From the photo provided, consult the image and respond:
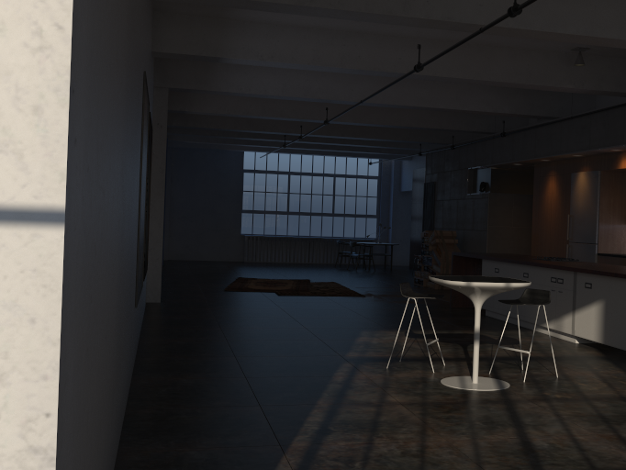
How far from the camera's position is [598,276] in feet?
30.7

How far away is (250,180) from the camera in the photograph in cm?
2677

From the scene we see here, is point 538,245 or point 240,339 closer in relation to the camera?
point 240,339

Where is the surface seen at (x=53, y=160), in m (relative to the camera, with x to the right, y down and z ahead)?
(-0.58, -0.17, 1.87)

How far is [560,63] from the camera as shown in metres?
11.4

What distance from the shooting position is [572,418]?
237 inches

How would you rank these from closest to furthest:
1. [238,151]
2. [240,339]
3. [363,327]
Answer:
[240,339] → [363,327] → [238,151]

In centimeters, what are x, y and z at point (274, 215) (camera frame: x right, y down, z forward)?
(-124, -65, 2695)

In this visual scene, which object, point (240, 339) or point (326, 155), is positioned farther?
point (326, 155)

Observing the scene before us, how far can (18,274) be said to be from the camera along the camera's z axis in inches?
73.3

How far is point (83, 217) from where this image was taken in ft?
7.62

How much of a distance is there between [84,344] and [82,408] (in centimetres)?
19

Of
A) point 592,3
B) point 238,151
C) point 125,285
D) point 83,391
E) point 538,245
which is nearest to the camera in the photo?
point 83,391

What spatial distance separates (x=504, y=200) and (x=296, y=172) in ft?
36.6

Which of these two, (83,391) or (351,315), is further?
(351,315)

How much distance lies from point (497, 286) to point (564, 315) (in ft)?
12.2

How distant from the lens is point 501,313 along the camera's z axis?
12105 millimetres

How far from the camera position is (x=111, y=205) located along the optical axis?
3524 millimetres

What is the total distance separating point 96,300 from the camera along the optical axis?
2913 mm

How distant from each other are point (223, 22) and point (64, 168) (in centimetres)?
906

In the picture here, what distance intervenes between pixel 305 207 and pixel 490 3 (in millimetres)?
19155

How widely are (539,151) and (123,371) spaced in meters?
10.9

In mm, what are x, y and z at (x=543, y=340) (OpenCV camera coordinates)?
(2945, 1344, 10186)
